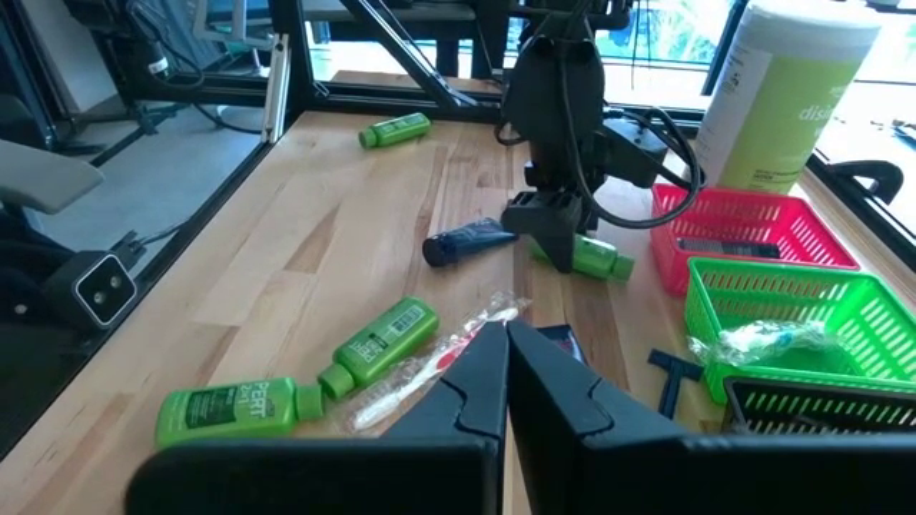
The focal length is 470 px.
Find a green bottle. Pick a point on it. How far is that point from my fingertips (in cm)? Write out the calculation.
Where the fingertips would meet: pixel (512, 335), depth ≈ 10.9 cm
Green bottle: pixel (390, 338), depth ≈ 33.9 cm
Ahead = object depth - fingertip depth = 33.9 - 10.9 = 23.0 cm
Right of the fingertips ≈ -6.7 cm
Down from the fingertips ≈ 4.1 cm
Total distance = sqrt(ahead^2 + right^2 + down^2) = sqrt(23.0^2 + (-6.7)^2 + 4.1^2) = 24.3 cm
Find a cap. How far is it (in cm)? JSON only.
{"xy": [335, 379], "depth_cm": 31.3}
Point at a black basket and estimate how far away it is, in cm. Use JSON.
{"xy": [775, 406], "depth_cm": 29.6}
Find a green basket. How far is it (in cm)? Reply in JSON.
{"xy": [742, 292], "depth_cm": 38.6}
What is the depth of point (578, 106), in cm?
29.6
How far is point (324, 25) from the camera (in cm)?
91.6
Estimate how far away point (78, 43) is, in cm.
226.8
